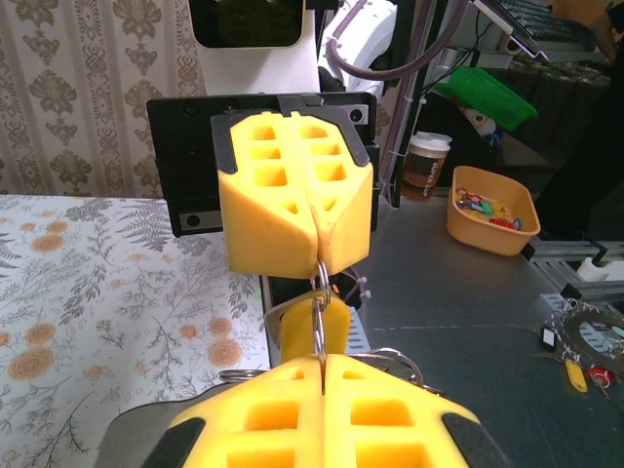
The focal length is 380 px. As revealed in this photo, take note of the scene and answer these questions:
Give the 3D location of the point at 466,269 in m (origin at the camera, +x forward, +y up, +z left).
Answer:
(0.671, -0.062, -0.268)

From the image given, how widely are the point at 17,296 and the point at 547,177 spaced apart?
144.5 cm

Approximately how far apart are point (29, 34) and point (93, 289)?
1.322ft

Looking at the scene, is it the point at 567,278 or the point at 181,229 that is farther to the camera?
the point at 567,278

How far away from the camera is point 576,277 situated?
0.710 metres

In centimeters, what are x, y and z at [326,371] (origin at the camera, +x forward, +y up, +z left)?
(8.0, -2.9, -0.2)

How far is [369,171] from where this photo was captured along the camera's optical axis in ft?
0.402

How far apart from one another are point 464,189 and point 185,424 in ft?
3.010

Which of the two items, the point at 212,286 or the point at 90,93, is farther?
the point at 90,93

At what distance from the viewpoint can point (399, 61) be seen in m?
0.481

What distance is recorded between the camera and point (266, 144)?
0.128 meters

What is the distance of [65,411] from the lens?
0.371 meters

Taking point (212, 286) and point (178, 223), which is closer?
point (178, 223)

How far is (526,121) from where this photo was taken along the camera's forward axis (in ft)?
4.744

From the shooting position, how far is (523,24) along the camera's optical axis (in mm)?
562

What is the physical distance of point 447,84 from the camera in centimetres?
130.5

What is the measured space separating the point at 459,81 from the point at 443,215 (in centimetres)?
72.6
